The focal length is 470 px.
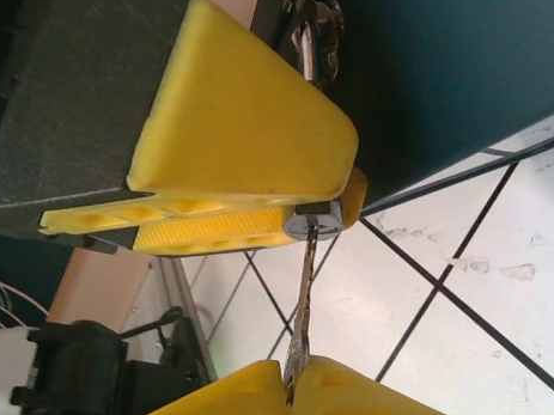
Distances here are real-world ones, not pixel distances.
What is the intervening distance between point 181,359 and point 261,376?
42.4 cm

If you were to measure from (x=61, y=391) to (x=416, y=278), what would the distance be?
0.926 feet

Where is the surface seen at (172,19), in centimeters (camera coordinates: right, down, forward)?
(-1.8, -3.2, 7.9)

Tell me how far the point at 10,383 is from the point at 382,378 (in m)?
0.275

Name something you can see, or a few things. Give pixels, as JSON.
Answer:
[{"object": "key", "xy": [305, 296]}]

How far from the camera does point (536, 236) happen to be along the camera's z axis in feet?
0.688

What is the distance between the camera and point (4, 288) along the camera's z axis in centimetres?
66.6

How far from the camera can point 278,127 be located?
8.8 centimetres

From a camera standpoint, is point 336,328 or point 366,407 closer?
point 366,407

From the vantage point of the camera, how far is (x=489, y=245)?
228mm

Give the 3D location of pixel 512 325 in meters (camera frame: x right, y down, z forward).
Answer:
(0.103, 0.052, 0.206)

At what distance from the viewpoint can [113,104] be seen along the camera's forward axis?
0.266 feet

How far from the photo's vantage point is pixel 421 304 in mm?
253

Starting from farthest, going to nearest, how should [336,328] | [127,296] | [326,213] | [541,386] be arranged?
[127,296]
[336,328]
[541,386]
[326,213]

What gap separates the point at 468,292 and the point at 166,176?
19.4 centimetres

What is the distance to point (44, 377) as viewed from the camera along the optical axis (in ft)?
1.199

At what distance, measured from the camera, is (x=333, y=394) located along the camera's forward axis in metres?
0.074

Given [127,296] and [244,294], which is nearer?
[244,294]
